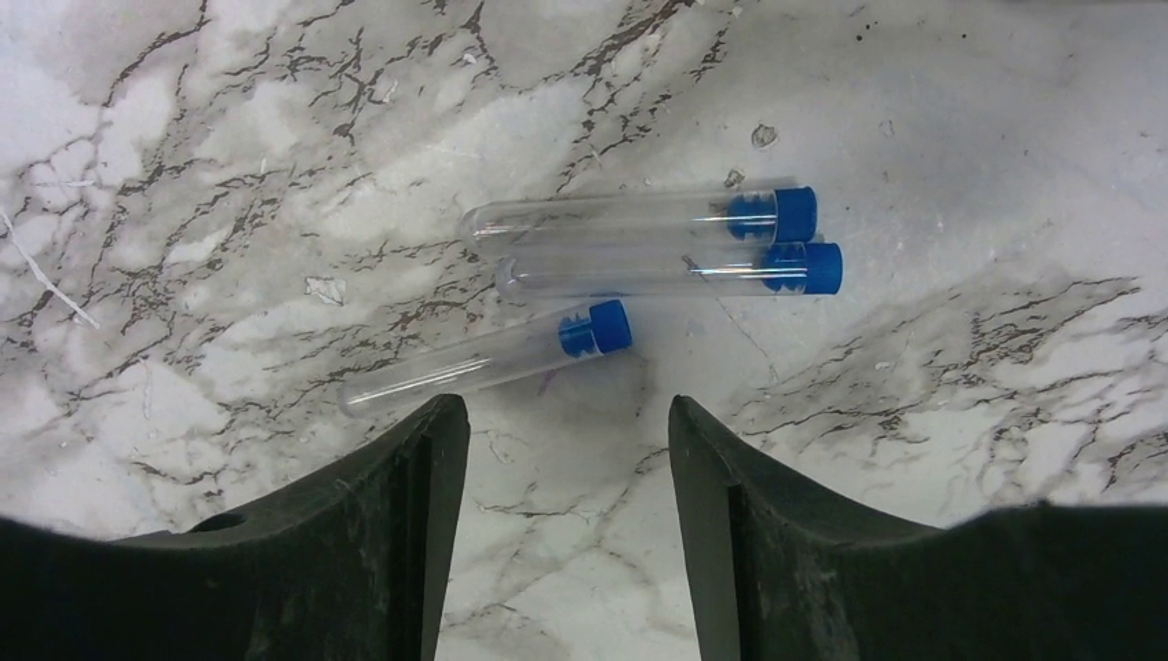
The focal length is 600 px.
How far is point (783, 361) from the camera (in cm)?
16.1
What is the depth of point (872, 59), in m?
0.135
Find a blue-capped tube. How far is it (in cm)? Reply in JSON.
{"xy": [581, 333], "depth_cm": 15.6}
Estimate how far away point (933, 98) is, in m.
0.137
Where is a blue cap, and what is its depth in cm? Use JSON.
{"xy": [796, 203], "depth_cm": 13.6}
